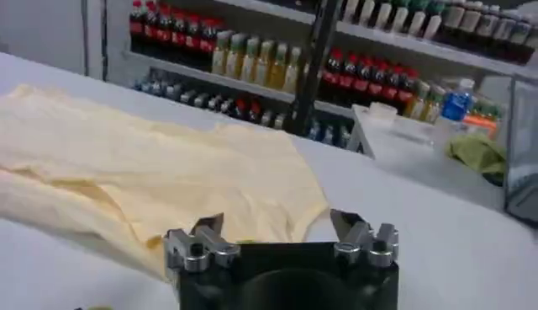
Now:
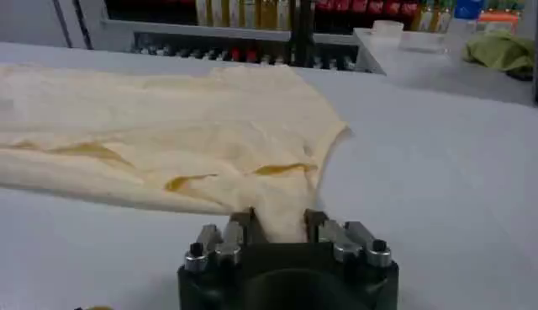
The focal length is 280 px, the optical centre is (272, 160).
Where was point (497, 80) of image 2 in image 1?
[472, 180]
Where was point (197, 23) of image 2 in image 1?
[210, 70]
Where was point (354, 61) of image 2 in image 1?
[349, 132]
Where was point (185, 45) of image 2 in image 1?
[195, 87]
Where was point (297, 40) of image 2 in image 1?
[299, 103]
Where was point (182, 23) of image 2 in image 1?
[198, 67]
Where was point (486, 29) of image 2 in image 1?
[468, 129]
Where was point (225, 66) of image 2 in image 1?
[228, 122]
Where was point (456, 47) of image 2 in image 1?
[441, 141]
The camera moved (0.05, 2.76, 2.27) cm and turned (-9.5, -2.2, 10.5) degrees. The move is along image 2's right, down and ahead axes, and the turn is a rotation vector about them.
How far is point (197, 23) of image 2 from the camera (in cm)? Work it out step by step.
Same point in image 1: (210, 70)
Lens distortion: small
Corrected for the turn = (210, 70) rotated by (9.5, 2.2, -10.5) degrees = (197, 30)
Parallax in y = 30 - 23 = 7 px, too small to triangulate
Depth by eye ≈ 127.4 cm
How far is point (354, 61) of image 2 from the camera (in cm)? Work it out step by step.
Same point in image 1: (349, 132)
Lens distortion: small
Corrected for the turn = (349, 132) rotated by (9.5, 2.2, -10.5) degrees = (353, 68)
Parallax in y = 68 - 61 = 7 px, too small to triangulate
Depth by eye ≈ 136.3 cm
